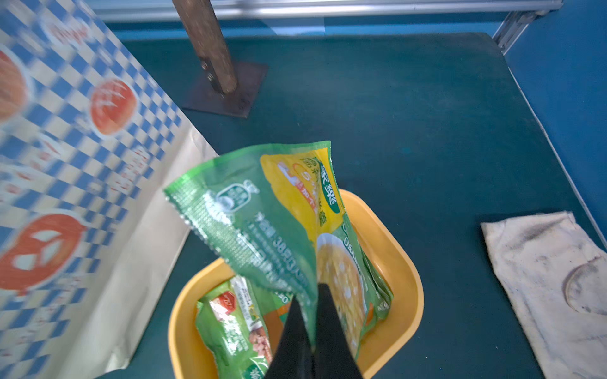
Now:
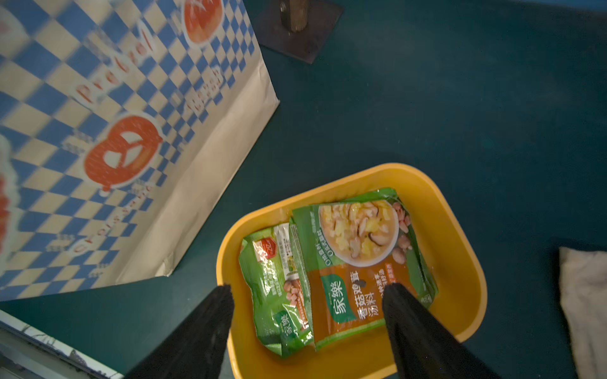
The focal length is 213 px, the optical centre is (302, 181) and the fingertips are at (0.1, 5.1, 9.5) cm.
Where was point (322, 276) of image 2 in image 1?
[280, 315]
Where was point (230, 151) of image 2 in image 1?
[176, 216]
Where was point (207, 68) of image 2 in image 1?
[127, 151]
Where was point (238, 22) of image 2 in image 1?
[157, 104]
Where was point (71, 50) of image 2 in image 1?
out of view
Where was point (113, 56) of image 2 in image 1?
[12, 170]
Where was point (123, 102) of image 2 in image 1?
[30, 206]
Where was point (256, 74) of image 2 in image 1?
[189, 140]
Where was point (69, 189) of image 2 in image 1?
out of view
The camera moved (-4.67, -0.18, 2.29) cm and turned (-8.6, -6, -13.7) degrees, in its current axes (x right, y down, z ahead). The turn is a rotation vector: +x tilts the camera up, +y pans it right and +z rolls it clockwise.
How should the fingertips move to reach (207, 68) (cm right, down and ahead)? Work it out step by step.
Same point in image 1: (127, 151)
Lens distortion: small
With the camera's turn undone = (127, 151) rotated by (8.6, 6, 13.7) degrees = (170, 84)
Shift in x = 170 − 207 = -37 px
Pixels from centre = 170 − 302 = -132 px
Depth = (focal length × move right − pixels from centre × move ahead) / shift = (213 × (-4.67) − (-132) × 2.29) / (-37) = (-994.71 − (-302.28)) / (-37) = -692.43 / (-37) = 18.7 cm
Right of the camera ≈ -8.4 cm
Down from the camera ≈ -9.2 cm
From the fingertips = (right, down, depth) − fingertips = (-8.4, -9.2, 18.7) − (0.1, 5.1, 9.5) = (-8.5, -14.3, 9.2) cm
Between the fingers? no
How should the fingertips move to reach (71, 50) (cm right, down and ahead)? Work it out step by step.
Same point in image 1: out of view, so can't triangulate
Depth by eye ≈ 10.7 cm
Right of the camera ≈ -11.7 cm
Down from the camera ≈ -6.1 cm
From the fingertips = (right, down, depth) − fingertips = (-11.7, -6.1, 10.7) − (0.1, 5.1, 9.5) = (-11.8, -11.2, 1.2) cm
Between the fingers? no
